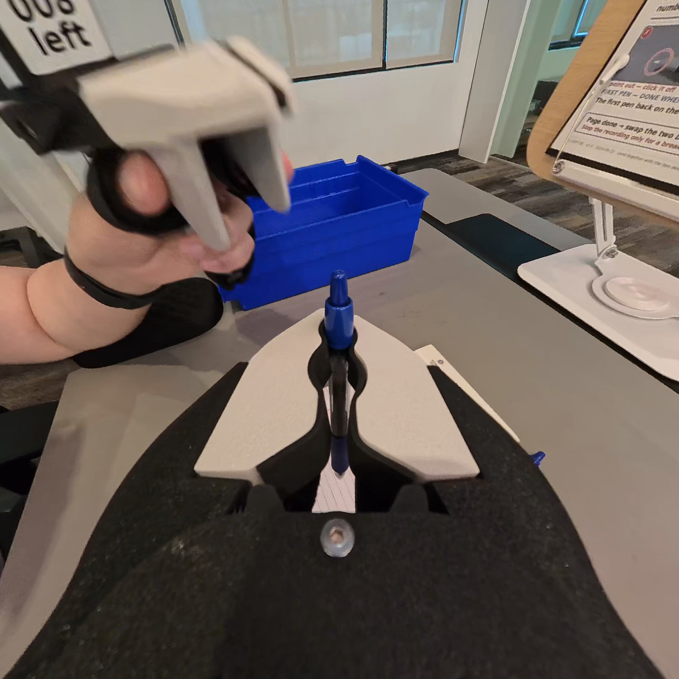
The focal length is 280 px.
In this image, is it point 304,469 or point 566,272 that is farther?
point 566,272

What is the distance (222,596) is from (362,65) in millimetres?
3297

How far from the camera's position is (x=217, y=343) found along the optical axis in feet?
1.18

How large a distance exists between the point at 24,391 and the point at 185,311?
1.54 metres

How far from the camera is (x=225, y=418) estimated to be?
7.4 cm

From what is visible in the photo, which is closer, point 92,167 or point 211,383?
point 92,167

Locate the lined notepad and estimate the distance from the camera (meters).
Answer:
(334,496), 0.229 meters

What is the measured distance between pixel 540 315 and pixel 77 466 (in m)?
0.52

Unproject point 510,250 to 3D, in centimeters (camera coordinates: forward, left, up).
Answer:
(45.2, -27.1, 14.2)

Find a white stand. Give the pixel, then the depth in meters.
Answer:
(606, 294), 0.355 meters

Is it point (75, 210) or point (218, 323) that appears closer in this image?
point (75, 210)

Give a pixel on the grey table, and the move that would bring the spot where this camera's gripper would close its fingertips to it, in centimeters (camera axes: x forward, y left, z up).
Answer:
[477, 312], offset (21.9, -17.7, 2.4)

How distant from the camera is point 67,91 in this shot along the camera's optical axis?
81 mm

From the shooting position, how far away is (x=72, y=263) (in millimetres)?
188

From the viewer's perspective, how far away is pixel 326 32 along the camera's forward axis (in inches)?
85.17

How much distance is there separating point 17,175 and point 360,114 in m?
2.53

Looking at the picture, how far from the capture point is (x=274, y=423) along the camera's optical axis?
7.3cm

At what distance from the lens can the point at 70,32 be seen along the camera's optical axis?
0.438 feet

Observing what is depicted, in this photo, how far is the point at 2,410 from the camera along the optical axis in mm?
626

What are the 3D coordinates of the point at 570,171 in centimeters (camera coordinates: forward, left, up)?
(28.9, -23.5, 17.0)

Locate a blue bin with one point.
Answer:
[330, 227]

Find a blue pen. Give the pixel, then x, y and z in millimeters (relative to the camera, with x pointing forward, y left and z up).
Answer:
(338, 294), at (97, 0, 15)
